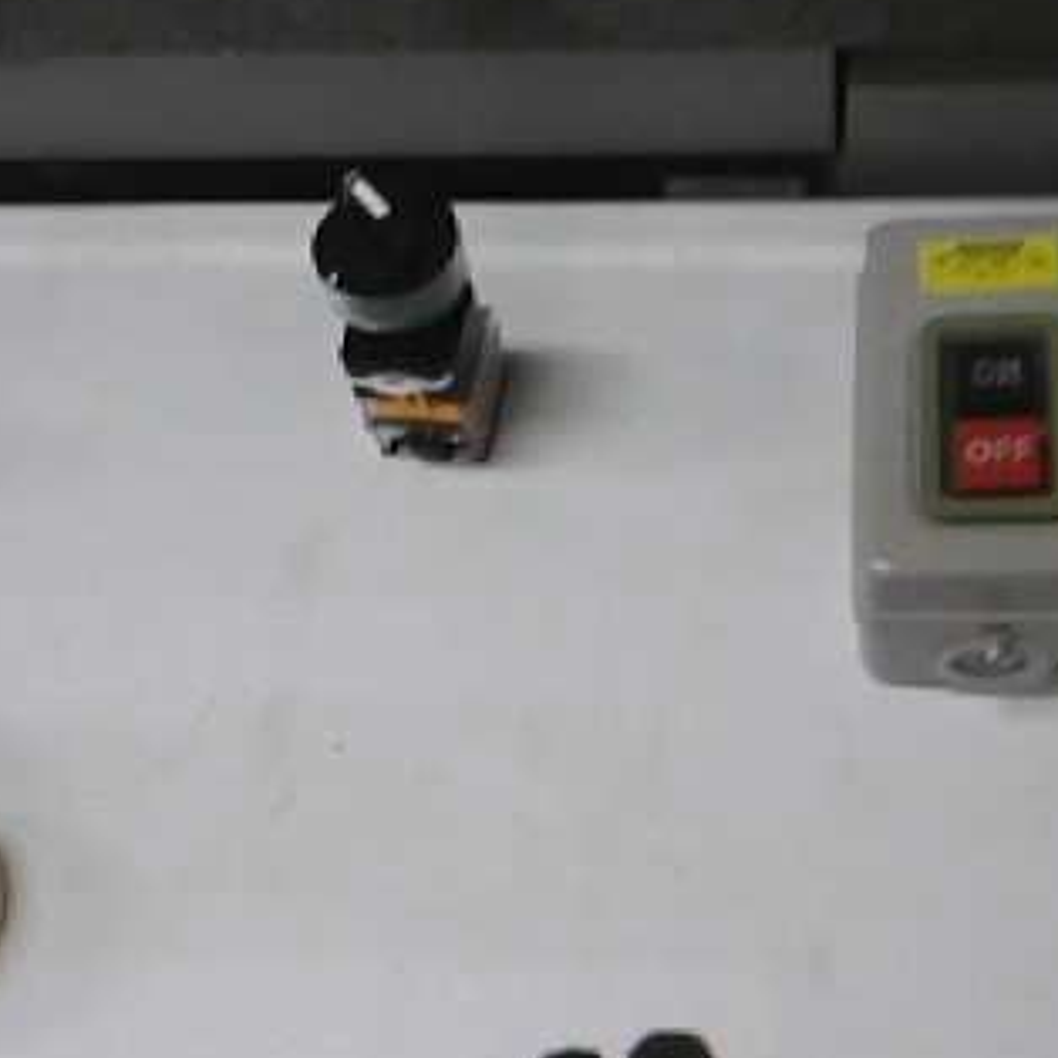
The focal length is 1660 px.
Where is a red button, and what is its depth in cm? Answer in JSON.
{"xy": [999, 456], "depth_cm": 34.3}
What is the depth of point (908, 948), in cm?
35.1
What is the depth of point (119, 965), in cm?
37.1
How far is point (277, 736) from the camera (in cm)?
39.3
